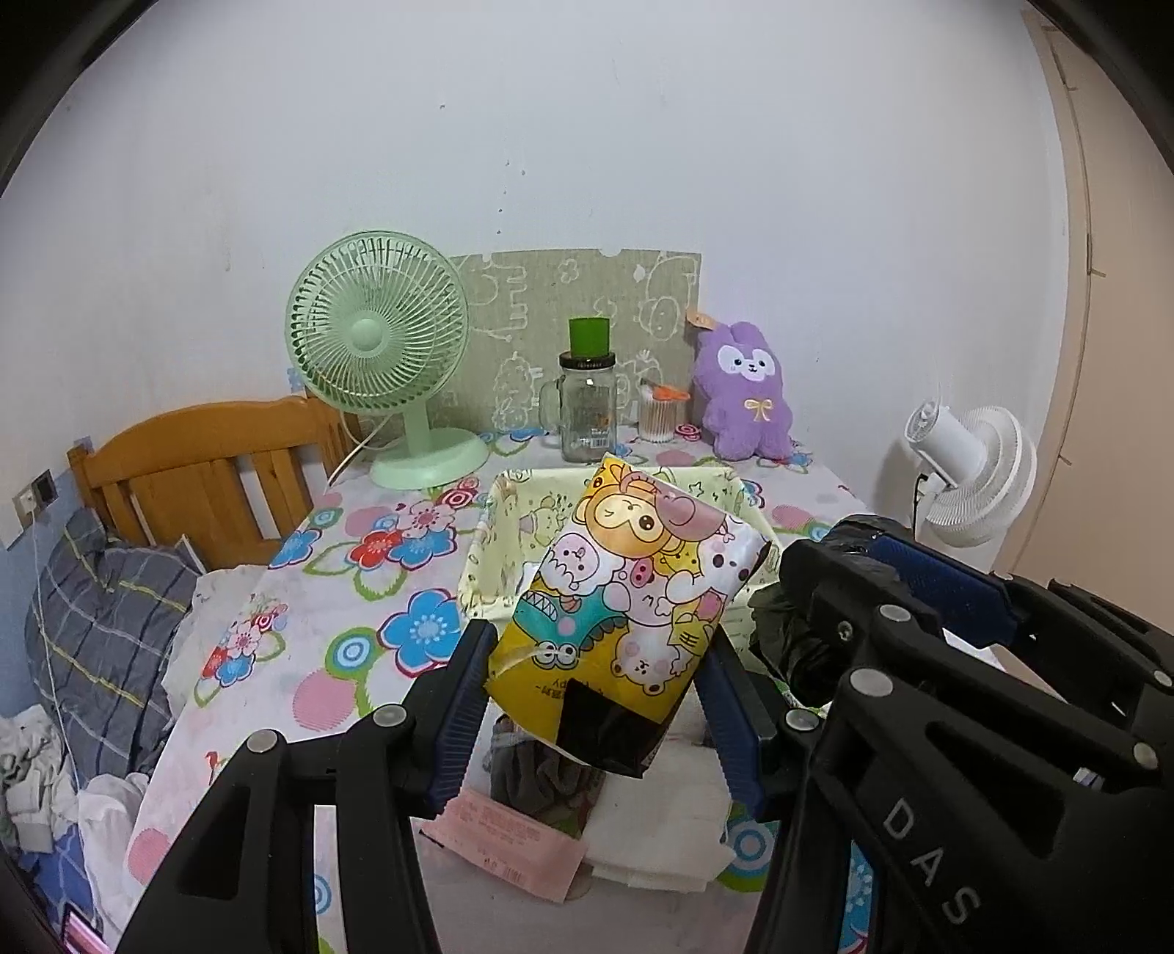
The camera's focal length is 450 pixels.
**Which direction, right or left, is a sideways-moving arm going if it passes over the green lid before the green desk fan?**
left

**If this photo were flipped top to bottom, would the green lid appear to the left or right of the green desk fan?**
right

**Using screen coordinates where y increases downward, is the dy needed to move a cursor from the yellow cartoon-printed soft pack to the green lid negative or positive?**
negative

